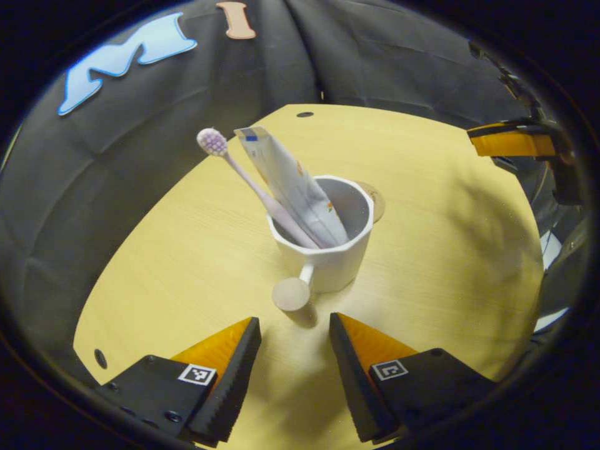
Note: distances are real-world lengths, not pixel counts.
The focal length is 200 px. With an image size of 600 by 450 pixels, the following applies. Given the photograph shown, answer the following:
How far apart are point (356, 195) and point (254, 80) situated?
697 mm

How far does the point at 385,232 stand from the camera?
0.830ft

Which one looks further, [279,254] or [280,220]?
[279,254]

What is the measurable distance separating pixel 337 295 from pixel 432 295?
0.406 feet

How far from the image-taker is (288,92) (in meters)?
0.673

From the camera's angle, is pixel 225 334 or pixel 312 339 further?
pixel 312 339

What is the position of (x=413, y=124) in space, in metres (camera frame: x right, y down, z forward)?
(0.357, -0.349, 0.461)

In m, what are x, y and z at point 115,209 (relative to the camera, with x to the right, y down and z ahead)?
(-0.440, -0.047, 0.319)

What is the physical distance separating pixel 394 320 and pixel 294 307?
149 mm

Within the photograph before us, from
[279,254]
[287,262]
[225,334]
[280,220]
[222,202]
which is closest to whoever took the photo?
[225,334]

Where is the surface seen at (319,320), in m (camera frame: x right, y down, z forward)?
(0.023, 0.118, 0.192)

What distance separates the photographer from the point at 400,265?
0.221 m

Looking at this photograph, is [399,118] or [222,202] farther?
[399,118]

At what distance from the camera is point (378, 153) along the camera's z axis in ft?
1.226

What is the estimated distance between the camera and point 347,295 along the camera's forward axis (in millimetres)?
208

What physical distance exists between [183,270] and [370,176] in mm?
353

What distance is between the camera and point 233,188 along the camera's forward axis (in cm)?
35.0

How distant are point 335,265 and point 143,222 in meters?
0.404

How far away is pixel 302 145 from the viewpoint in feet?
1.369

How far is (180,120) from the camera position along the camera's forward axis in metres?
0.388

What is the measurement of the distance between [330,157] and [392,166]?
12.6 cm

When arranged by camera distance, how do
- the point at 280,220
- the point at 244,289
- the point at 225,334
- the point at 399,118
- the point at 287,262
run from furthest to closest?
the point at 399,118
the point at 244,289
the point at 287,262
the point at 280,220
the point at 225,334

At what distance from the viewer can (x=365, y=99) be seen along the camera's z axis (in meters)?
0.751
